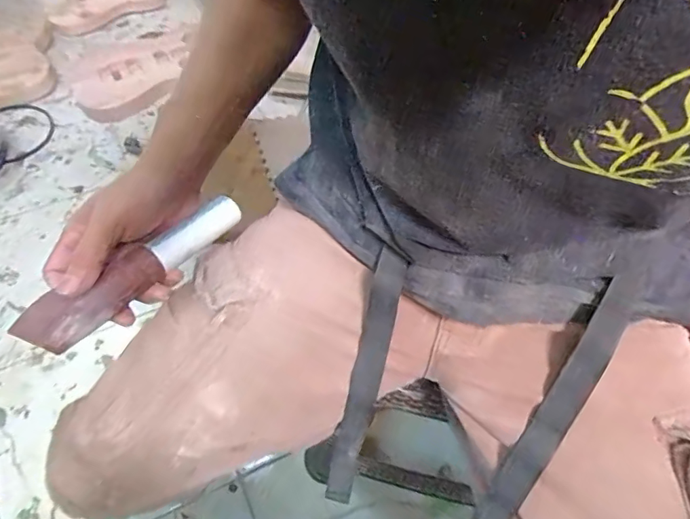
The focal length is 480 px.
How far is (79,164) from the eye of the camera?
1213mm

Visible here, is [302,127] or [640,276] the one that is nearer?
[640,276]

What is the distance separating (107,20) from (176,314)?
1.565 meters

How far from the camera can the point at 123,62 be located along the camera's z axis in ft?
4.688

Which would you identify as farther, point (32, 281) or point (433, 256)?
point (32, 281)

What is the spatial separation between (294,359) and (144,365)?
0.136 m

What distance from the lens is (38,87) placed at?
1347 millimetres

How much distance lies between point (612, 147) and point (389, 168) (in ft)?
0.425

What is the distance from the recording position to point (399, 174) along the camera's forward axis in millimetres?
301

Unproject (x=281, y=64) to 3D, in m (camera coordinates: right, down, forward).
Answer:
(-0.057, -0.176, 0.436)

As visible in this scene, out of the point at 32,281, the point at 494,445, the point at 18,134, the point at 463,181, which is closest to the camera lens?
the point at 463,181

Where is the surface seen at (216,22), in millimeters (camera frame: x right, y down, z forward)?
(-107, -198, 401)

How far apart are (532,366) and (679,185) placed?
202 millimetres

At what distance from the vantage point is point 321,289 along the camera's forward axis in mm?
410

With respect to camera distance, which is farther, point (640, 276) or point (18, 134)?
point (18, 134)

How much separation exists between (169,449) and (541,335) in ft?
1.065

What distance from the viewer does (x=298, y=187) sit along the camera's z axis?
0.421 metres

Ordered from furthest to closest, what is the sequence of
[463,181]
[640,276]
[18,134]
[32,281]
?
[18,134], [32,281], [640,276], [463,181]

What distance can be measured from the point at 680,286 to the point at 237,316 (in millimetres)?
335

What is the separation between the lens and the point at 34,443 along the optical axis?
837 millimetres

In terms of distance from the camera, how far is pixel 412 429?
33.39 inches

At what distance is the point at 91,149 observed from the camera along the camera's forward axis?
1.248m

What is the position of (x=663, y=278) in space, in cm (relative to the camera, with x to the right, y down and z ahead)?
(22.5, 1.4, 35.0)
